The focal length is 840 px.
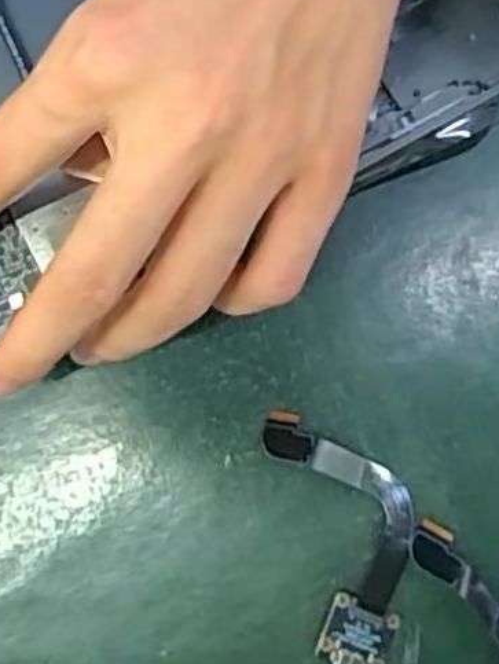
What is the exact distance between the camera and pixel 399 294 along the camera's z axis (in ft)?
0.879

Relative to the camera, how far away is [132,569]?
26.2cm

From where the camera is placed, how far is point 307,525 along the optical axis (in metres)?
0.263

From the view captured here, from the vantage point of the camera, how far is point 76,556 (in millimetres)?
263

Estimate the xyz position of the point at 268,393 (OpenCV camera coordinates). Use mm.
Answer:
(6, 18, 266)

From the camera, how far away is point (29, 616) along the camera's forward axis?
10.28 inches

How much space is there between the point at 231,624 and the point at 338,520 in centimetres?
4.3

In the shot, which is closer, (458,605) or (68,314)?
(68,314)

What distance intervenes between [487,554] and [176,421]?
0.099m

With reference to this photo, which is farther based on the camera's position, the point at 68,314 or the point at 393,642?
the point at 393,642

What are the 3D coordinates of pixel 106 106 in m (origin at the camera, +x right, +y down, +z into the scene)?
(-0.032, -0.051, 0.183)

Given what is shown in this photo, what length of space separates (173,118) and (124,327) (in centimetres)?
6.2

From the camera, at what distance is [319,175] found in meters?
0.208

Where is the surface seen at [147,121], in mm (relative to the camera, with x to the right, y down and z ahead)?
(-23, -48, 184)

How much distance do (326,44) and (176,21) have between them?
0.129 ft

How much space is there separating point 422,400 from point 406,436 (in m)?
0.012

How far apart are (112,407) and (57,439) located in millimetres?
19

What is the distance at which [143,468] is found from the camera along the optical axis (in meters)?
0.263

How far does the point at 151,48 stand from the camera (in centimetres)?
17.8

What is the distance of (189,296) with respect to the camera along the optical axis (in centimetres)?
21.1
